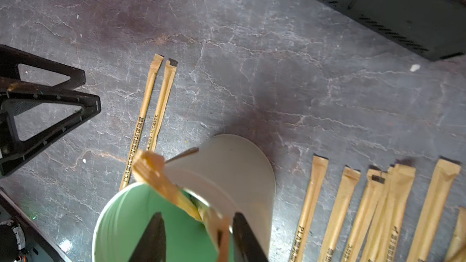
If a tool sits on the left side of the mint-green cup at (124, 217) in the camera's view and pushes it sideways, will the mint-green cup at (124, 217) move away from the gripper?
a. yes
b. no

b. no

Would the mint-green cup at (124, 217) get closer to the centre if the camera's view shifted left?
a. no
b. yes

b. yes

